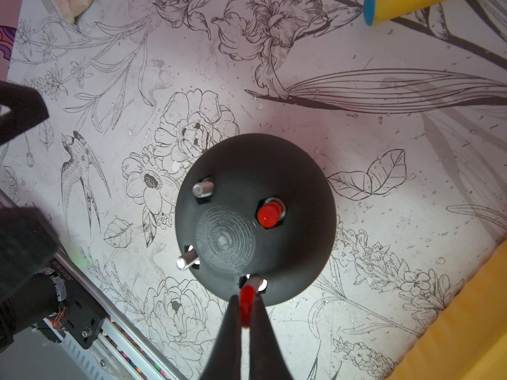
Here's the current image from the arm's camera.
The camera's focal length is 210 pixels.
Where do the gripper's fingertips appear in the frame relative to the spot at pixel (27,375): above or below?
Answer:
above
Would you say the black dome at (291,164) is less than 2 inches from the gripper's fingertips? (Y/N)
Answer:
N
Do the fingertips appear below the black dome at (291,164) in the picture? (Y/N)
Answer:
Y
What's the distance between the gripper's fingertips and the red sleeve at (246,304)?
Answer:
4 millimeters
